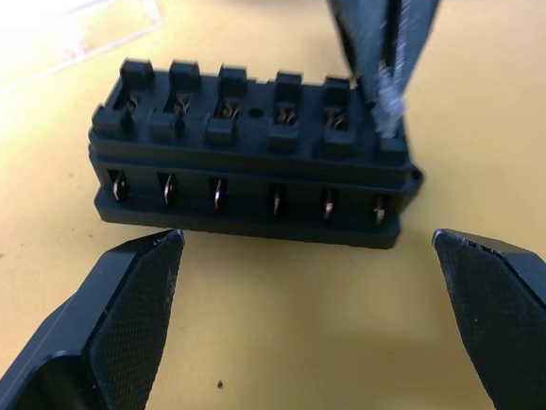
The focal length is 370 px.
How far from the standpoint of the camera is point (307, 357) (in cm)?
9.6

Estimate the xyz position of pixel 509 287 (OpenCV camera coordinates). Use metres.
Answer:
(0.046, 0.016, 0.070)

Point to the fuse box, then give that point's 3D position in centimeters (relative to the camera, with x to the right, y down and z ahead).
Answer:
(256, 161), at (-0.4, -1.2, 10.0)

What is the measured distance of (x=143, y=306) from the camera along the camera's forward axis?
7.3 centimetres

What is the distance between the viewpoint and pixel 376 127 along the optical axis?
103mm

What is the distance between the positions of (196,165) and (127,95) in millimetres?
29

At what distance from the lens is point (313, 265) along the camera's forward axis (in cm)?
11.2

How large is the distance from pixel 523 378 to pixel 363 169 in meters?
0.057

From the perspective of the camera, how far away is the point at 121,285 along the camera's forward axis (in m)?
0.066

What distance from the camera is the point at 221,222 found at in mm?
111

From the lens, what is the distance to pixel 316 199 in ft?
0.346

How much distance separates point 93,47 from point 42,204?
0.085m

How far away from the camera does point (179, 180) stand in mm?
107

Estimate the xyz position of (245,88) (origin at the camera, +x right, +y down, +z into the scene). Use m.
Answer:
(-0.008, -0.034, 0.107)

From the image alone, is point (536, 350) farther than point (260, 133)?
No

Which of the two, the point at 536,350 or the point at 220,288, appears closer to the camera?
the point at 536,350

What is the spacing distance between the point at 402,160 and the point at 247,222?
4.6 centimetres

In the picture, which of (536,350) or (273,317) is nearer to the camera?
(536,350)
